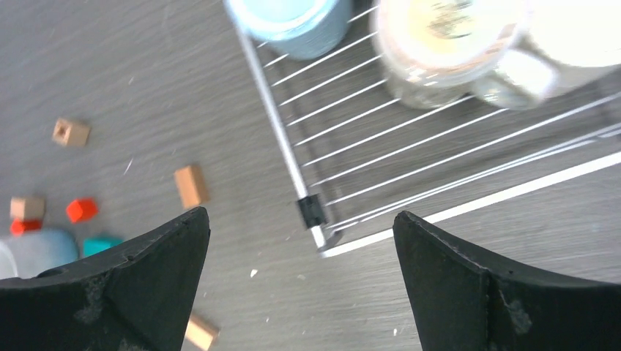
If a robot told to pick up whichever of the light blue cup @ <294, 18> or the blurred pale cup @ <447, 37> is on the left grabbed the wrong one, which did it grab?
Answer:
the blurred pale cup
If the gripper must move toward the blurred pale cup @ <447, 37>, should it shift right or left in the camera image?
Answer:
right
